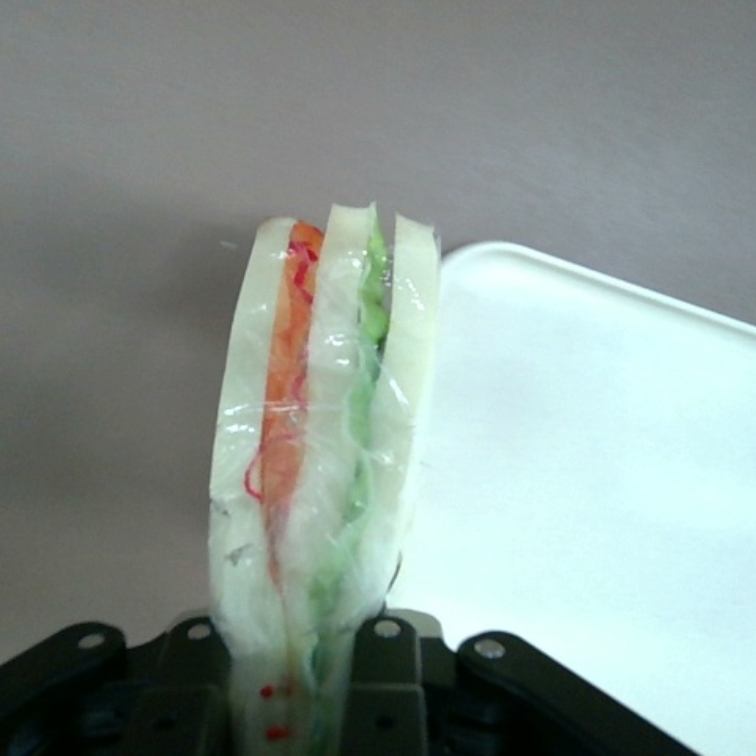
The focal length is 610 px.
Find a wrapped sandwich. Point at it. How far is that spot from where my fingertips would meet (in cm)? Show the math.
Where the fingertips would meet: pixel (324, 582), depth ≈ 16.3 cm
Wrapped sandwich: pixel (318, 457), depth ≈ 12.2 cm
Ahead = object depth - fingertip depth = 12.2 - 16.3 = -4.1 cm
Right of the fingertips ≈ 0.2 cm
Down from the fingertips ≈ -3.8 cm
Total distance = sqrt(ahead^2 + right^2 + down^2) = sqrt((-4.1)^2 + 0.2^2 + (-3.8)^2) = 5.6 cm
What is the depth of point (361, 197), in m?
0.263
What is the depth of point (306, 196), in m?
0.264
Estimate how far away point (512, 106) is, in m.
0.251
